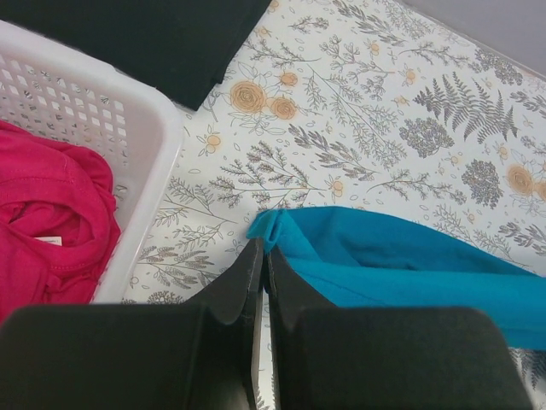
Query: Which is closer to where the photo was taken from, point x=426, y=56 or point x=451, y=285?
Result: point x=451, y=285
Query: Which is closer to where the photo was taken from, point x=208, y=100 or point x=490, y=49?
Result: point x=208, y=100
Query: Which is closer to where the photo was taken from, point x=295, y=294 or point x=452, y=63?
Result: point x=295, y=294
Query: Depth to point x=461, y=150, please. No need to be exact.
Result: 411mm
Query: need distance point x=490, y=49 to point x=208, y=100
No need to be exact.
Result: 419mm
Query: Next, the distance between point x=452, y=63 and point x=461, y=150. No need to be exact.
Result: 130mm
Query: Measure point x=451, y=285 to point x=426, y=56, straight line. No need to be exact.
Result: 301mm
